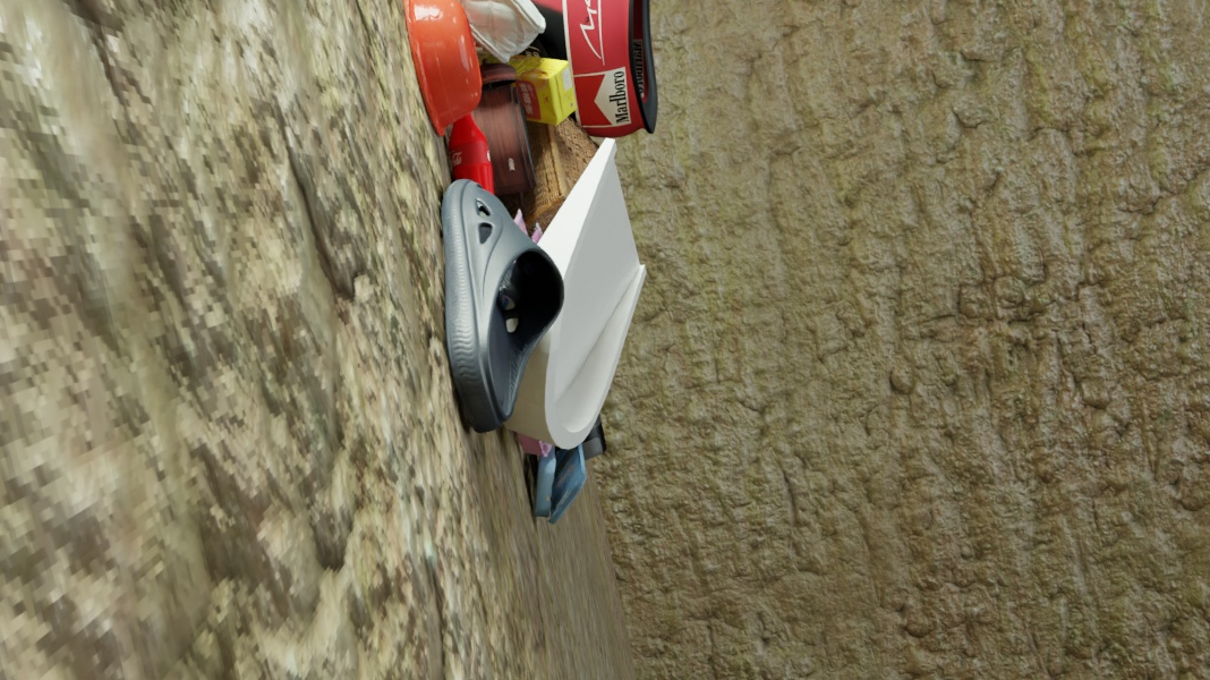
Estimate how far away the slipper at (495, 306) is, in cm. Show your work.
Opposite edges: (477, 183), (485, 432)
Physical size parallel to the image plane ≈ 19.1 cm
Size in the image = √((485 − 477)² + (432 − 183)²) = 249 px
Focal length ≈ 1040 px
Depth = focal length × physical size / size in the image = 1040 × 19.1 / 249 = 79.8 cm
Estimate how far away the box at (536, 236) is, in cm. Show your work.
Opposite edges: (520, 211), (528, 454)
Physical size parallel to the image plane ≈ 23.8 cm
Size in the image = √((528 − 520)² + (454 − 211)²) = 243 px
Depth = focal length × physical size / size in the image = 1040 × 23.8 / 243 = 101.9 cm
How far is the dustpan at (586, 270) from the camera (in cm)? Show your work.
Opposite edges: (613, 140), (558, 446)
Physical size parallel to the image plane ≈ 28.7 cm
Size in the image = √((613 − 558)² + (446 − 140)²) = 311 px
Depth = focal length × physical size / size in the image = 1040 × 28.7 / 311 = 96.0 cm
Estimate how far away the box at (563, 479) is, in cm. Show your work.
Opposite edges: (554, 447), (554, 524)
Physical size parallel to the image plane ≈ 8.4 cm
Size in the image = 524 − 447 = 77 px
Depth = focal length × physical size / size in the image = 1040 × 8.4 / 77 = 113.5 cm
